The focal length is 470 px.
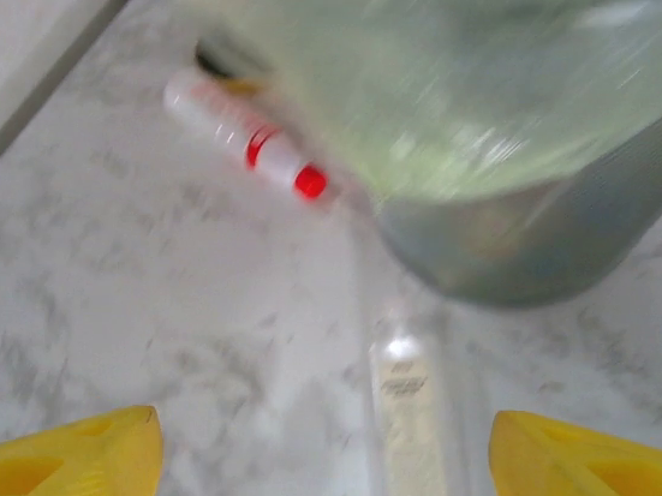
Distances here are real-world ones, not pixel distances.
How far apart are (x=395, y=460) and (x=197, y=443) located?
0.174 metres

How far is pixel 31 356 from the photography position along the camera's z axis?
1.480 feet

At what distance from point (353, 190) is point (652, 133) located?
0.289 m

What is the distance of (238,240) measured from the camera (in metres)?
0.456

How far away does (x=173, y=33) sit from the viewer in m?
0.643

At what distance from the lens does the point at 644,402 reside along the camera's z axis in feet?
1.034

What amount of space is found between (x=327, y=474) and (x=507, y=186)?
26.5 cm

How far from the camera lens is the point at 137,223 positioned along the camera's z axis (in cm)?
49.7

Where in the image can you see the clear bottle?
(413,429)

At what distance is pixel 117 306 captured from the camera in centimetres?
45.4

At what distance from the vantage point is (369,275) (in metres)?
0.406

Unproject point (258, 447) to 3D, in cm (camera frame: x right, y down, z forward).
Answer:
(-5.6, 15.4, 36.2)

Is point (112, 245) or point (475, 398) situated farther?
point (112, 245)

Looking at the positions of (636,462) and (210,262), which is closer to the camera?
(636,462)

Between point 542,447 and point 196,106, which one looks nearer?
point 542,447

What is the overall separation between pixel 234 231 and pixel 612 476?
41.8cm

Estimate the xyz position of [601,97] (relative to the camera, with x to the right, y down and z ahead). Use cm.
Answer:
(7.5, -4.2, 13.2)

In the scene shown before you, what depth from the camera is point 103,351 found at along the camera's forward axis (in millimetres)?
434
